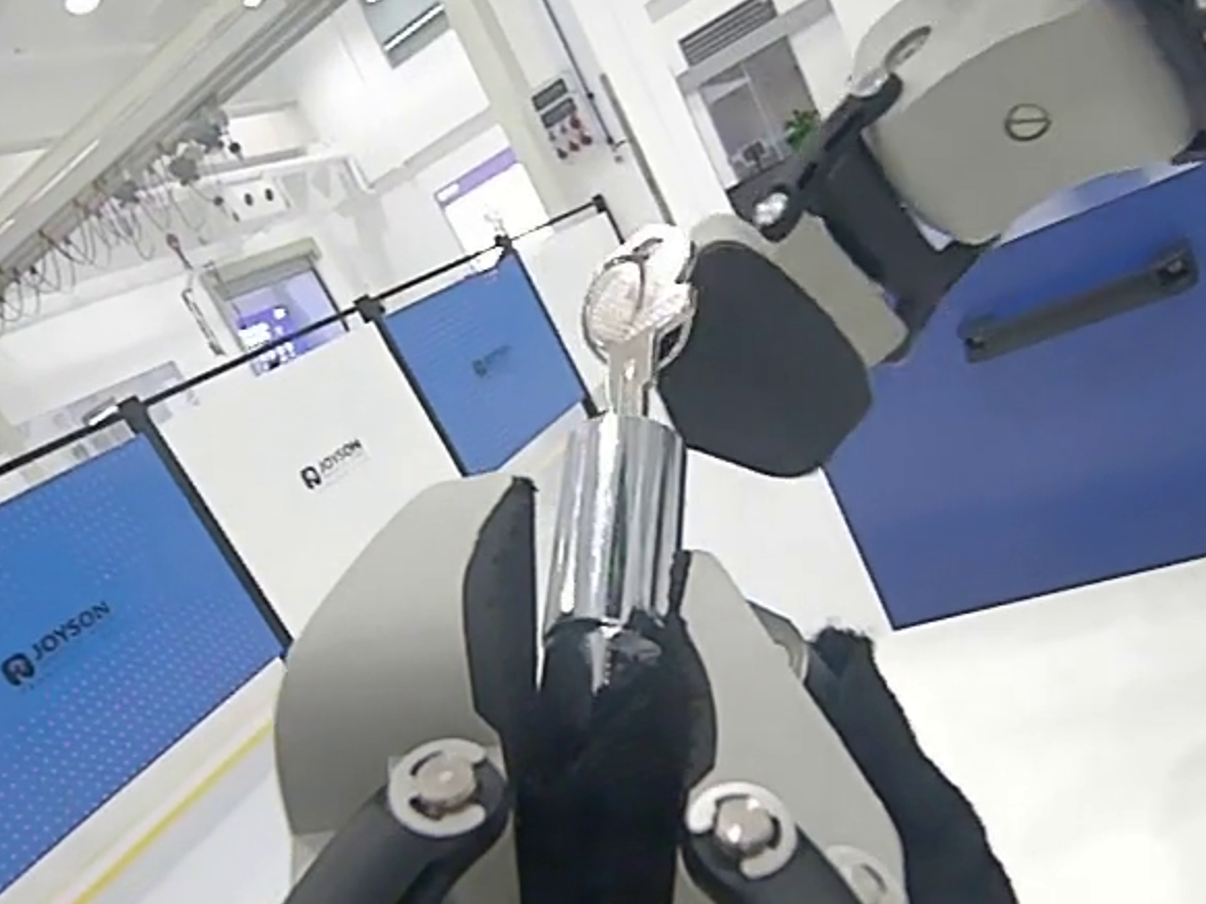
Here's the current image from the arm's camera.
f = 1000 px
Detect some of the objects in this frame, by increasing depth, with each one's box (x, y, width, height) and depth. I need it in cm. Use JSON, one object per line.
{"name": "white partition panel", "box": [162, 330, 294, 300], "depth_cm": 421.9}
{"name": "blue partition panel", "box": [385, 257, 197, 218], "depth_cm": 520.6}
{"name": "white partition panel", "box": [516, 214, 102, 186], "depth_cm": 581.9}

